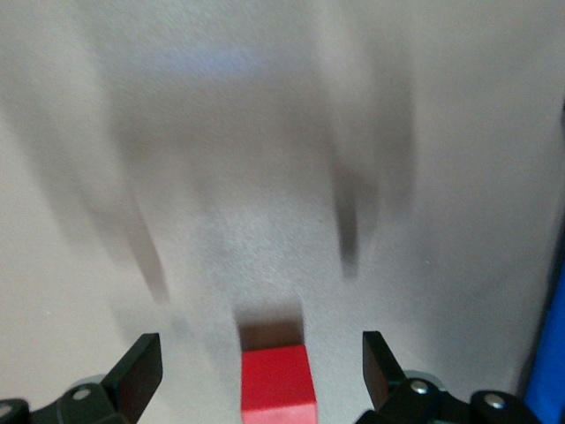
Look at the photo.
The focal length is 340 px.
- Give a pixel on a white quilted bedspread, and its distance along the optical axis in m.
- no white quilted bedspread in this image
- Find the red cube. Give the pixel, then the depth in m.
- (277,379), 0.163 meters
